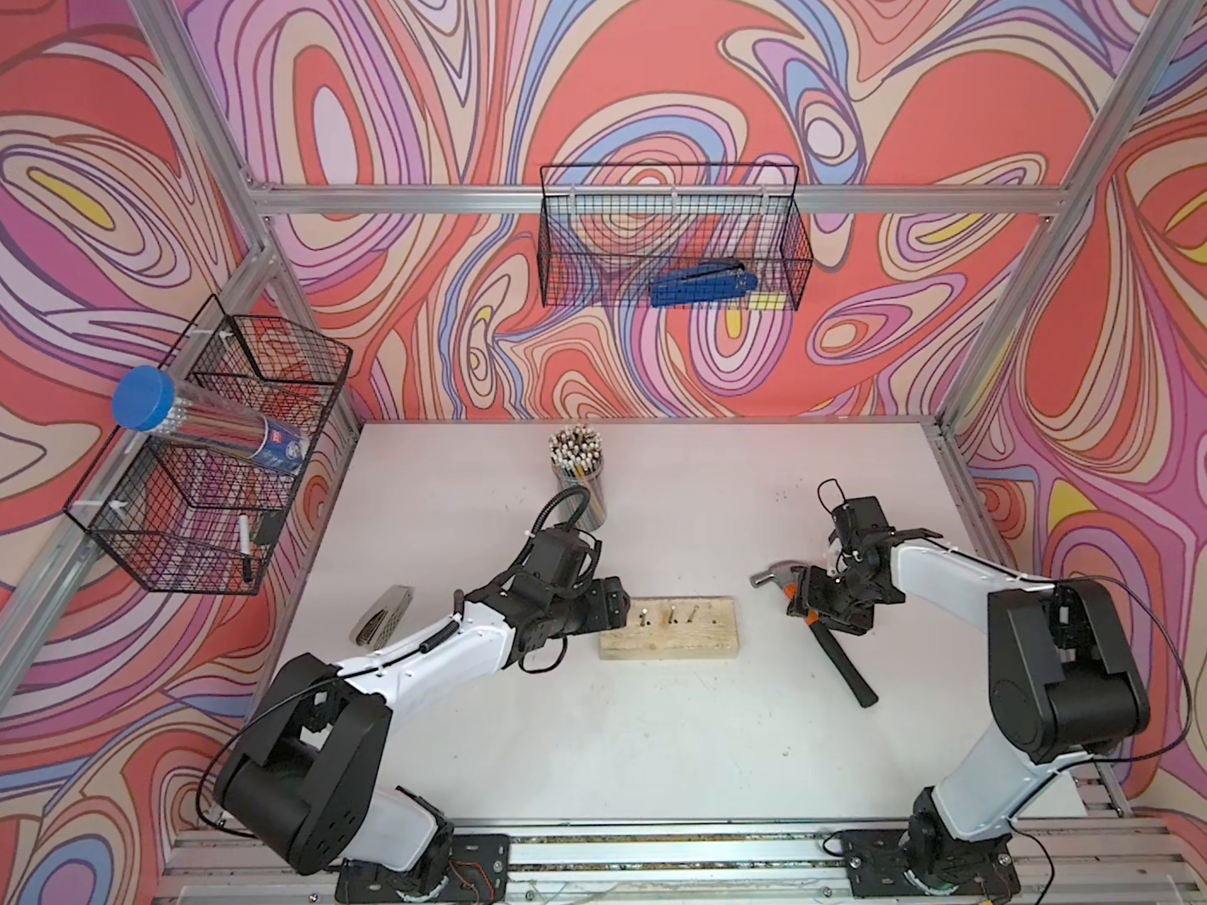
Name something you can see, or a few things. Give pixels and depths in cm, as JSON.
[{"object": "clear tube with blue cap", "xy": [151, 398], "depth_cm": 62.6}, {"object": "aluminium base rail", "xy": [569, 898], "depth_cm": 73.5}, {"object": "blue tool in basket", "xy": [685, 285], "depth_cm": 83.4}, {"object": "grey stapler", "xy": [376, 622], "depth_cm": 93.4}]
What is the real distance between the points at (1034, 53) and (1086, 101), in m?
0.109
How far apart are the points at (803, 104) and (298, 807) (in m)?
0.973
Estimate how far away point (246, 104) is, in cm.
82.5
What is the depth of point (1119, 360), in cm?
83.6
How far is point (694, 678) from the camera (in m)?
0.904
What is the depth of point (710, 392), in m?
1.222
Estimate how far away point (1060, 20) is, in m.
0.770
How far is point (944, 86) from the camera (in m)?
0.821
